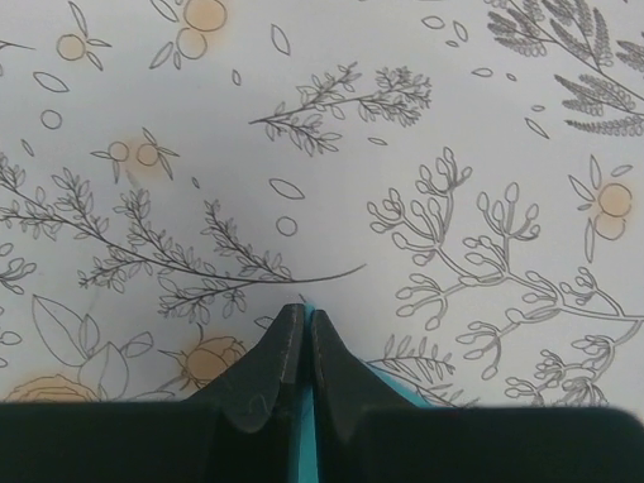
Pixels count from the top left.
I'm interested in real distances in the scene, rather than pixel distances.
As the crow flies, the spot at pixel (351, 57) to the spot at pixel (486, 253) is 0.073 meters.
Along the camera's viewing axis, the spot at pixel (149, 72) is 0.152 meters out.
The picture puts the spot at pixel (351, 57) at a depth of 0.154 meters.
The Euclidean distance from the spot at pixel (295, 95) to the spot at pixel (203, 17) measures 0.037 meters.
The camera is separated from the spot at pixel (486, 253) by 0.154 meters.
Of the spot at pixel (609, 445) and the spot at pixel (295, 95), the one with the larger depth is the spot at pixel (295, 95).
A string stretched from the spot at pixel (149, 72) to the spot at pixel (609, 445) would measure 0.154 meters.
